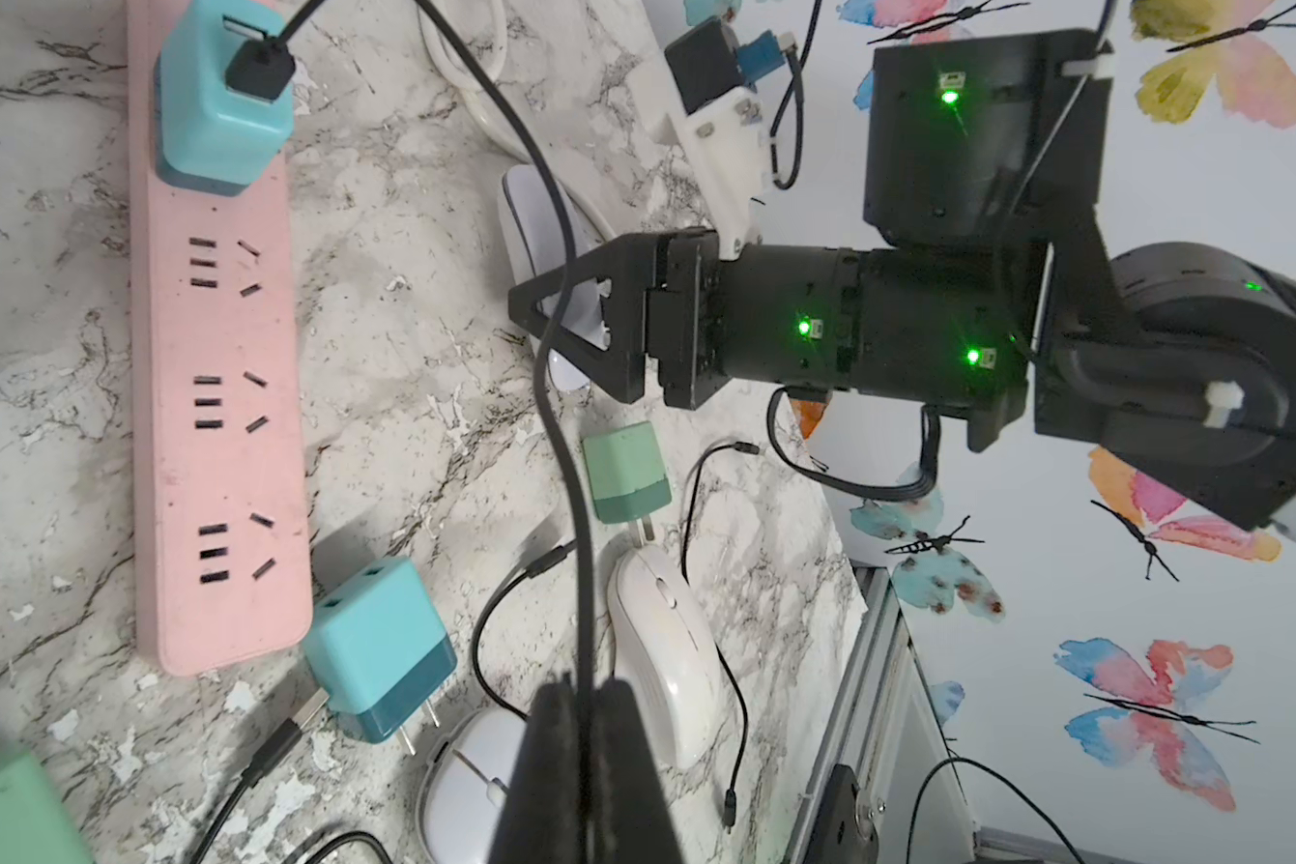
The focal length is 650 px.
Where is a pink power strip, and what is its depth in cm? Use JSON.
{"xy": [220, 478], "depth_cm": 19.8}
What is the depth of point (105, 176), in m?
0.218
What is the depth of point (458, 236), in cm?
33.0
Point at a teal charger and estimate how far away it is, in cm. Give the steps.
Position in the image: (381, 655)
Opposite edges: (344, 582), (410, 714)
Size in pixels = sqrt((410 - 344)**2 + (714 - 582)**2) = 148 px
True size ~ 4.8 cm
Depth = focal length * true size / size in pixels = 650 * 4.8 / 148 = 21.1 cm
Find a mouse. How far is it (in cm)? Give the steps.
Position in the image: (665, 635)
Opposite edges: (620, 559), (707, 747)
Size in pixels = sqrt((707 - 620)**2 + (747 - 559)**2) = 207 px
True size ~ 10.5 cm
Depth = focal length * true size / size in pixels = 650 * 10.5 / 207 = 33.0 cm
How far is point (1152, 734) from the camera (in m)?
0.556
